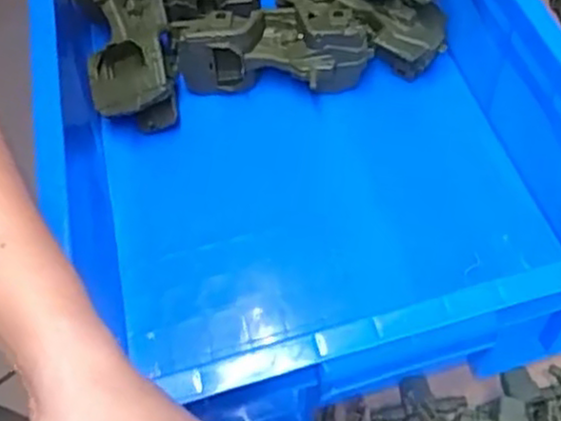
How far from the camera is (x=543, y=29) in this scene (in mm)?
519

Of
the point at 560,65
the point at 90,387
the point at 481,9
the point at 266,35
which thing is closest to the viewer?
the point at 90,387

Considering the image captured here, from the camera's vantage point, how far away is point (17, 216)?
12.41 inches

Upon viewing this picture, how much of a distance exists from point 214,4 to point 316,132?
0.555 ft

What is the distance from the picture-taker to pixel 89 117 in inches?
25.04

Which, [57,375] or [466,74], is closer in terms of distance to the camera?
[57,375]

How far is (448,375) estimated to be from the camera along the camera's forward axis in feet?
1.77

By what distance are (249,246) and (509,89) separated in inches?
10.35

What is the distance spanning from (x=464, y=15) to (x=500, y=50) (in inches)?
2.57

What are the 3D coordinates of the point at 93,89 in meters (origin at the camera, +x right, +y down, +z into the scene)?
(-0.169, -0.113, 0.643)

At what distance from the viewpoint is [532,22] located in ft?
1.72

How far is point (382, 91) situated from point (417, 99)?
3.6 cm

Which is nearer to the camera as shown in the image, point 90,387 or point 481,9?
point 90,387

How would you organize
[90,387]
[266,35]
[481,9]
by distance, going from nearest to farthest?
[90,387] → [481,9] → [266,35]

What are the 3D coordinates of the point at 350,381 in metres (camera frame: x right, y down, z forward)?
(0.042, 0.097, 0.430)

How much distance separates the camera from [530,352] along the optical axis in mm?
535

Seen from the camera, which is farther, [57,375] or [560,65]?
[560,65]

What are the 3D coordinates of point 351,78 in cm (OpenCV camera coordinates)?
(7.0, -13.0, 67.1)

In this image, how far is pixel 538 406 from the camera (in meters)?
0.51

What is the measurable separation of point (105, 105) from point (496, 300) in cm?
39.4

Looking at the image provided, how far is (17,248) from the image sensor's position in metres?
0.31

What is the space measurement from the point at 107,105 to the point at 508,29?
35.9 centimetres

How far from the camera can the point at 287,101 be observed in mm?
688
